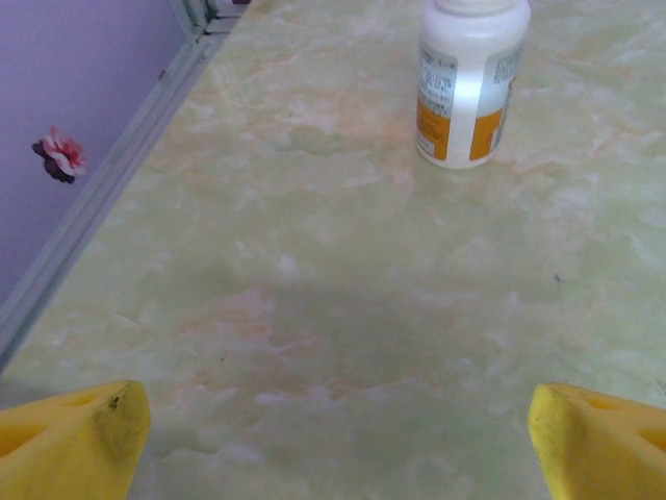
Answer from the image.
**Which is nearer in depth, point (511, 148) or point (577, 457)?**
Point (577, 457), I think.

**dist point (577, 457) to point (461, 458) (mm)?**
Estimated: 96 millimeters.

**Quick one: depth of point (384, 424) (mm)?**
About 174 millimeters.

**closest to cam between point (413, 66) and point (613, 356)?**
It's point (613, 356).

**Tell me the distance between point (384, 424) and point (613, 356). Measure in mm.**
They're about 103 millimeters apart.

